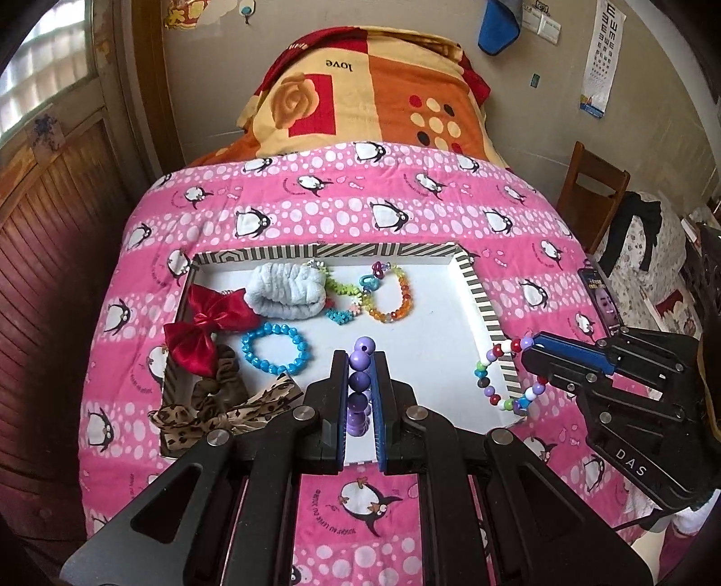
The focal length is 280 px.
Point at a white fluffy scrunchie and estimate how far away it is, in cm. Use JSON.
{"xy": [289, 293], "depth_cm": 27.0}
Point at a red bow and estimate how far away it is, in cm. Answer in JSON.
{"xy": [203, 325], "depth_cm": 23.8}
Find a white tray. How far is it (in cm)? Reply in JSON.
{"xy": [478, 293], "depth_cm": 30.3}
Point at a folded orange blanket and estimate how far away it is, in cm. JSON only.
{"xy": [374, 104], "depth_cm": 44.8}
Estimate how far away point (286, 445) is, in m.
0.07
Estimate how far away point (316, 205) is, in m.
0.38
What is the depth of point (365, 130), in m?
0.44
